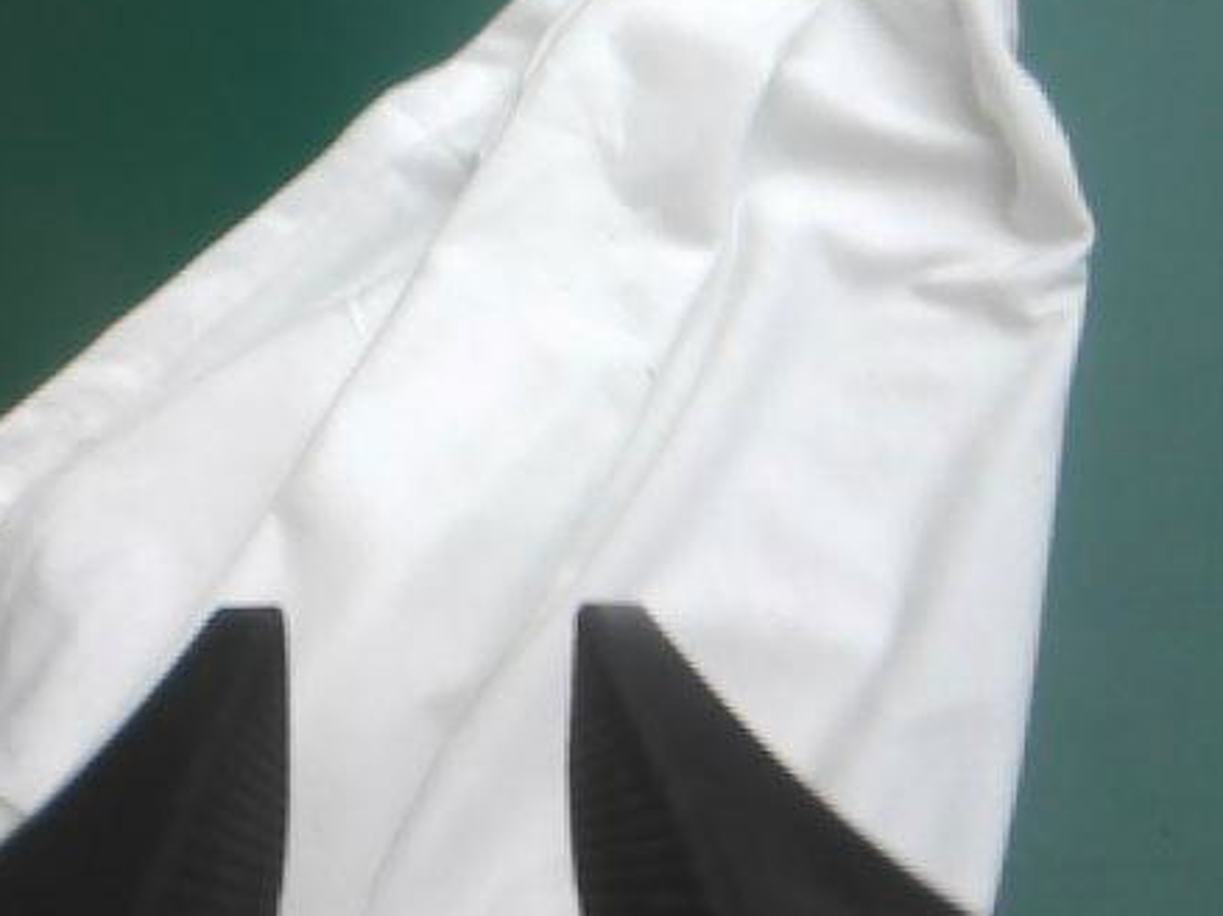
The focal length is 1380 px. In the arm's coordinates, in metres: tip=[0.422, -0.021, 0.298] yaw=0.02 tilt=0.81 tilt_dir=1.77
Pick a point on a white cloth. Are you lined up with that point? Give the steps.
White cloth: pixel (674, 308)
Going straight down, the gripper lands at: (616, 864)
Gap right in the image: about 0.027 m
Gap up in the image: about 0.132 m
Image right, in the arm's axes = (cos(yaw), sin(yaw)) = (cos(0.02), sin(0.02)) = (1.000, 0.020)
Image up, in the arm's axes = (-sin(yaw), cos(yaw)) = (-0.020, 1.000)
Move = gap right * image right + gap up * image up = 0.027 * (1.000, 0.020) + 0.132 * (-0.020, 1.000) = (0.024, 0.133) m
Goal = tip + move = (0.422, -0.021) + (0.024, 0.133) = (0.446, 0.112) m
Length of the move = sqrt(0.024^2 + 0.133^2) = 0.135 m
Lined up (within 0.02 m)? 0.135 >= 0.02, so no
